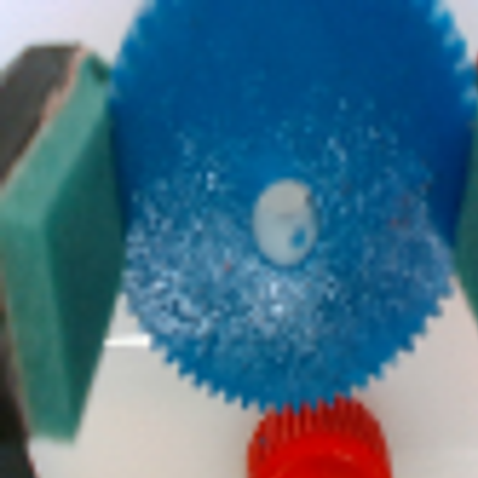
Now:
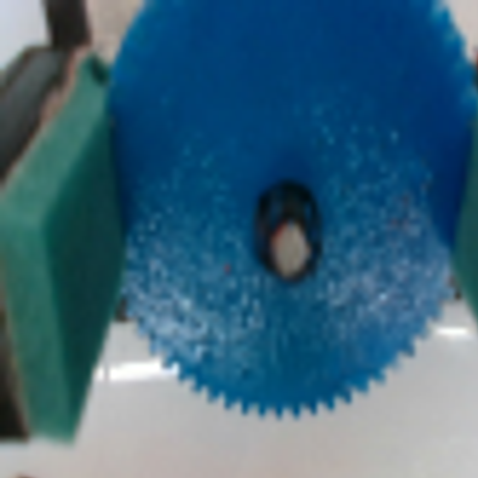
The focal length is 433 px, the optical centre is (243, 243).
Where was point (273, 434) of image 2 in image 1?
out of view
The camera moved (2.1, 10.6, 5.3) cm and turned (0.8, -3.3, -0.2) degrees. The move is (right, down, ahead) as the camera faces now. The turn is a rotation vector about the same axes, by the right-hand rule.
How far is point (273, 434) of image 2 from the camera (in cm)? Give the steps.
Match in image 1: out of view, so can't triangulate
Depth ≈ 32.2 cm
